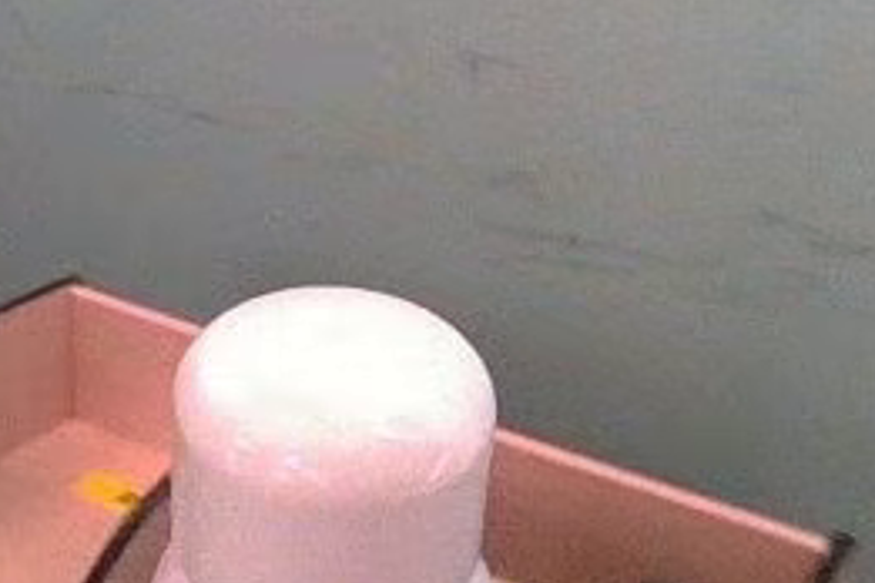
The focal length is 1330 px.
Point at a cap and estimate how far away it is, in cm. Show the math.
Location: (336, 407)
Edge pixels: (176, 461), (484, 472)
Size in the image = sqrt((484 - 176)^2 + (472 - 461)^2) = 308 px
Real size: about 3.0 cm
Distance = focal length * real size / size in the image = 1330 * 3.0 / 308 = 13.0 cm
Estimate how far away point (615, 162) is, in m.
0.44
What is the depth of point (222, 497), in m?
0.13
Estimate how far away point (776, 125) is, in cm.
41.0
